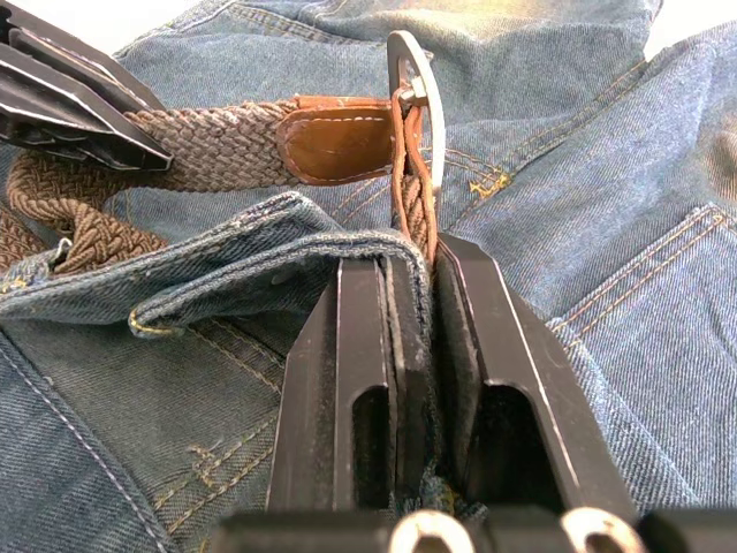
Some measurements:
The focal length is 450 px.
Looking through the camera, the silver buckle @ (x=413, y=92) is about 9.4 centimeters away.
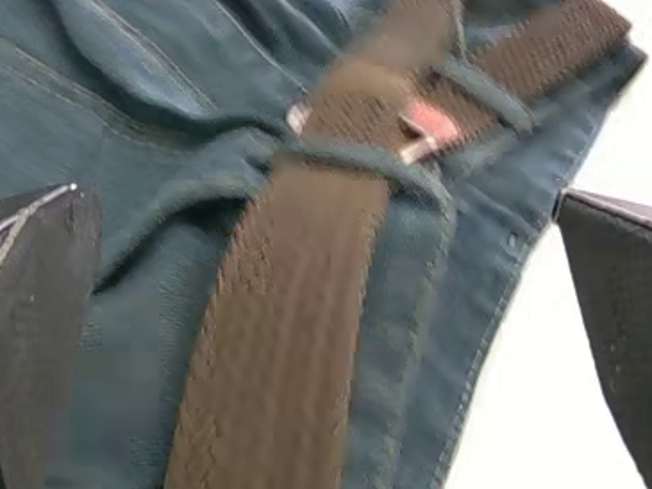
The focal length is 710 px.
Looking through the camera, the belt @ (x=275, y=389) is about 16.2 centimeters away.
